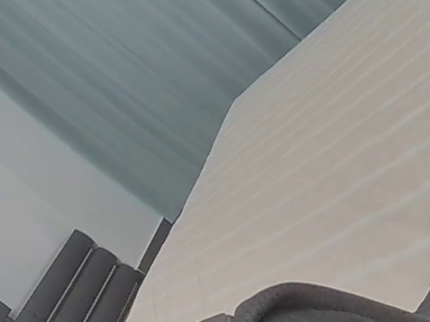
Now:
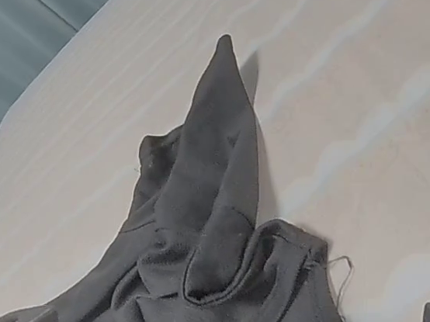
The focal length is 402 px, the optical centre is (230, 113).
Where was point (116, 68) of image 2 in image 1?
[381, 75]
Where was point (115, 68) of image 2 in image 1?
[380, 75]
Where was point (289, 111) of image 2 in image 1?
out of view
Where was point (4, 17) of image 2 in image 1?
[230, 22]
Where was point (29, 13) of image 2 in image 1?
[253, 20]
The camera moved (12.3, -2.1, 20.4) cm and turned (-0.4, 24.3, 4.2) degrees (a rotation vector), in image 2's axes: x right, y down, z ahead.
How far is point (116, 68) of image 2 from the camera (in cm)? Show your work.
Match in image 1: (381, 75)
Lens distortion: too large to triangulate
Depth by eye ≈ 58.4 cm
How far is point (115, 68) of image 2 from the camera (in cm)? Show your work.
Match in image 1: (380, 75)
Lens distortion: too large to triangulate
Depth by eye ≈ 58.4 cm
